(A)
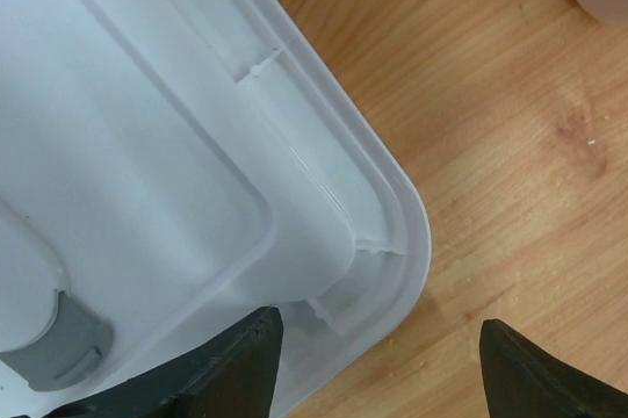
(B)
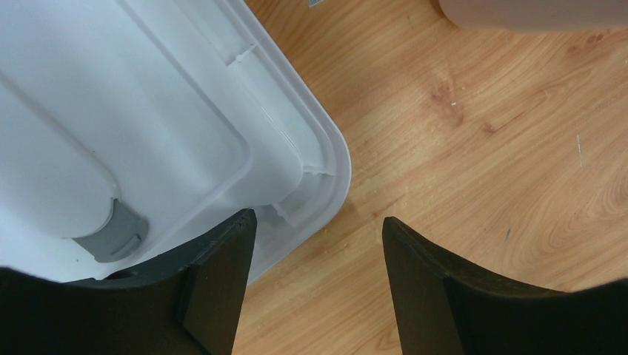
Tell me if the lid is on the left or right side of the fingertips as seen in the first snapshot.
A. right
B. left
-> B
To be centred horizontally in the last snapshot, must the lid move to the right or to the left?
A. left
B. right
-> B
